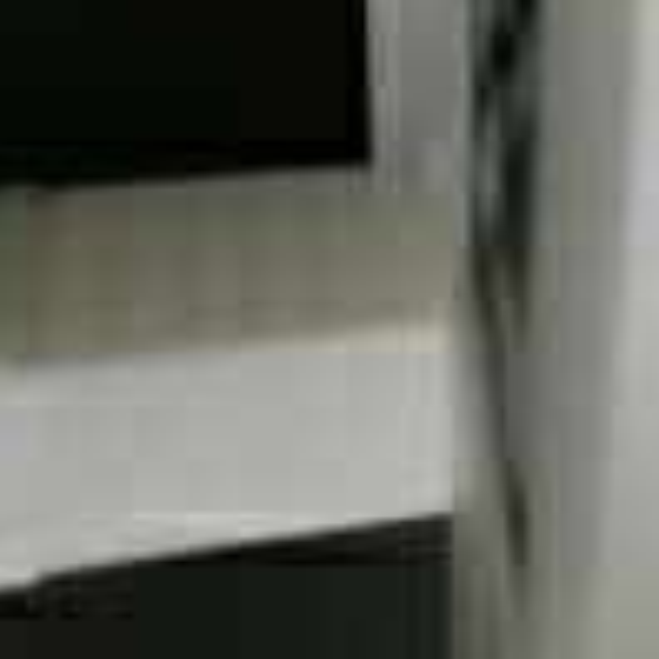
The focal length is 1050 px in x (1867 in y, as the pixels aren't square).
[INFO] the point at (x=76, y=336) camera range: 15.8 cm
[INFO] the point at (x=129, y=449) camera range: 15.9 cm
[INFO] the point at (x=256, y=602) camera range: 20.7 cm
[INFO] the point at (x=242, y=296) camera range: 16.2 cm
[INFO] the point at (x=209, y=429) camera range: 15.9 cm
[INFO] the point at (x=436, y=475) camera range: 15.6 cm
